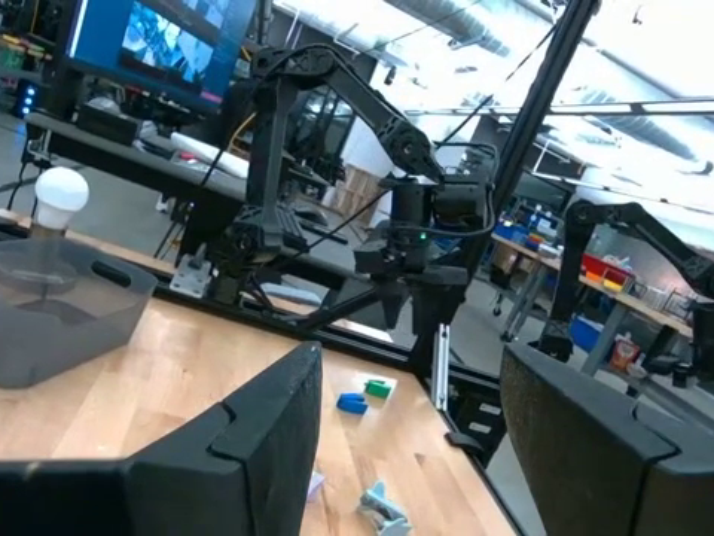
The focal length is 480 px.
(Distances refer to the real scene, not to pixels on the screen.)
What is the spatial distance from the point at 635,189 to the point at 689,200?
52.5cm

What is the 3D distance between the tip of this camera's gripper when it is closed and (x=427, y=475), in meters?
0.517

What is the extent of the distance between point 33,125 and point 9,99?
472.1cm

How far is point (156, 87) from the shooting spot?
117.7cm

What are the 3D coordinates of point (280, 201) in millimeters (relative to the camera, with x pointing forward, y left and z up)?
(780, 123, 107)

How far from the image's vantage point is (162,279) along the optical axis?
77.3cm

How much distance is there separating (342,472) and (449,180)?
384 millimetres

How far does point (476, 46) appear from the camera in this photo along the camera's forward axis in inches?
188.89

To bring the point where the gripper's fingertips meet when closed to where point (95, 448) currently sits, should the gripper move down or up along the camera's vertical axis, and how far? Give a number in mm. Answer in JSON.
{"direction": "down", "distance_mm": 132}

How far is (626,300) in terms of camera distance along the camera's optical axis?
3.704 meters

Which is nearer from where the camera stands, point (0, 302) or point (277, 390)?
point (277, 390)

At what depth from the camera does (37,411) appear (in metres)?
0.416

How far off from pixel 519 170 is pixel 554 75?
0.502 ft

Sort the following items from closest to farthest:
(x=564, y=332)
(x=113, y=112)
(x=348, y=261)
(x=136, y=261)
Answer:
1. (x=136, y=261)
2. (x=564, y=332)
3. (x=113, y=112)
4. (x=348, y=261)

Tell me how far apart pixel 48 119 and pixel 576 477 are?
3.787 feet

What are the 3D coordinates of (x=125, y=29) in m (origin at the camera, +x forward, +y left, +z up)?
(0.989, 0.474, 0.489)

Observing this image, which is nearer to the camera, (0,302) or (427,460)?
(0,302)

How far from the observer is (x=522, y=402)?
0.092m

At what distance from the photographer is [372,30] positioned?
4877 mm

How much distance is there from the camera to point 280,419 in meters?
0.071

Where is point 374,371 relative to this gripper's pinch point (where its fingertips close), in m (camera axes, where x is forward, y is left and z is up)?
(0.697, -0.017, -0.153)

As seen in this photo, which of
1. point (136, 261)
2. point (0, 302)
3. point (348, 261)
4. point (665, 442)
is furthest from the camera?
point (348, 261)

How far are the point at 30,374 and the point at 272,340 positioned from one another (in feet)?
1.202

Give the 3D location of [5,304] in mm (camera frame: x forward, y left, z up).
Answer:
(403, 295, -31)

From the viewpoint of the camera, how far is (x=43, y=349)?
0.433 metres

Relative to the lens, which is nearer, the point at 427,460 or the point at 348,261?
the point at 427,460

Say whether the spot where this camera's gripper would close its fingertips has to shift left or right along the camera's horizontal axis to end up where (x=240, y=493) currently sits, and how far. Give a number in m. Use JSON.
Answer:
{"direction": "left", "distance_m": 0.026}
